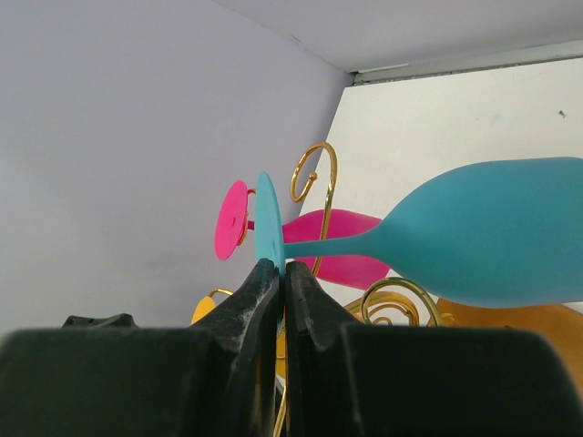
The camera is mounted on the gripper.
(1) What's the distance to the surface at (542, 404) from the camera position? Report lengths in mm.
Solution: 30 mm
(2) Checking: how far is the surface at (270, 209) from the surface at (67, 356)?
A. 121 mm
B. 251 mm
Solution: A
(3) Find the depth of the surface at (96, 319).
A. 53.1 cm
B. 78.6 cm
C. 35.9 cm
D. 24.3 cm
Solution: B
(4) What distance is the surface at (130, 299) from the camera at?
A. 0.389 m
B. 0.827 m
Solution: B
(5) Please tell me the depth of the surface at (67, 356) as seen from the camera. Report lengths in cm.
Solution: 3.2 cm
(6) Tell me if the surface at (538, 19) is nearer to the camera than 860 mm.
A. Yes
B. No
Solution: A
